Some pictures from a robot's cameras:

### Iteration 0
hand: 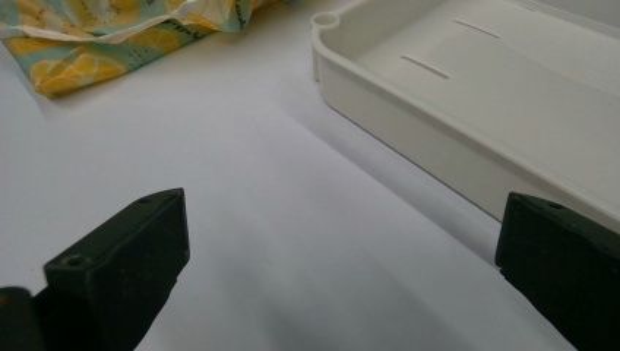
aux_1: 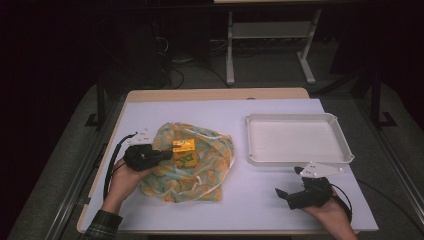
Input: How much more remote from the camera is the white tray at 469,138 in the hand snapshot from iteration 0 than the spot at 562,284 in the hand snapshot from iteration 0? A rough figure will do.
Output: 5 cm

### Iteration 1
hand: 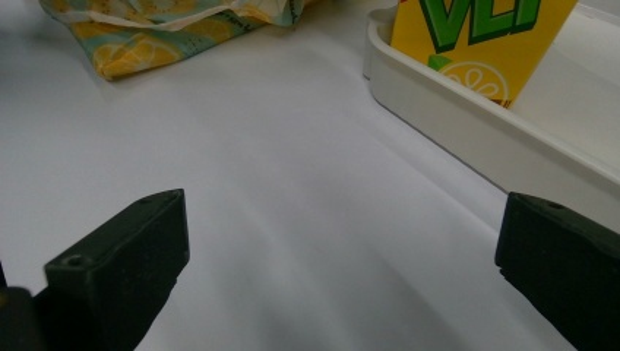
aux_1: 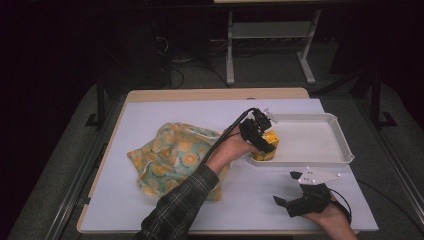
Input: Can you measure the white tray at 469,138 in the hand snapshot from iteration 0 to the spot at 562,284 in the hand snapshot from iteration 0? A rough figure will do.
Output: 6 cm
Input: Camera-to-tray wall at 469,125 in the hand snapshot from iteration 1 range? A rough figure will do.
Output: 14 cm
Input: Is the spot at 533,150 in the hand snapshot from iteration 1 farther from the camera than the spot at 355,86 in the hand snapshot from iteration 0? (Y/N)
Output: N
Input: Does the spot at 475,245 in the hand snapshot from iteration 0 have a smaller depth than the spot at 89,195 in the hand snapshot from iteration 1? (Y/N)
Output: Y
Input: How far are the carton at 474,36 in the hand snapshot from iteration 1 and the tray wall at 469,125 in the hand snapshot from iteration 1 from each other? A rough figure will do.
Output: 4 cm
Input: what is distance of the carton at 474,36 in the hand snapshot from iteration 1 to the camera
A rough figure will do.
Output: 14 cm
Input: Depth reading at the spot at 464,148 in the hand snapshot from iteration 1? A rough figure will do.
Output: 15 cm
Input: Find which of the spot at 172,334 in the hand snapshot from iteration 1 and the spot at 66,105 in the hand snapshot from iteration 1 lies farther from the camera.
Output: the spot at 66,105 in the hand snapshot from iteration 1
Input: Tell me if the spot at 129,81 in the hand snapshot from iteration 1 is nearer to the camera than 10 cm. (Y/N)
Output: N
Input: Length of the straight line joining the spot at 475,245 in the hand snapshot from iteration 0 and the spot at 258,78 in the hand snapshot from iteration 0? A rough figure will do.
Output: 15 cm
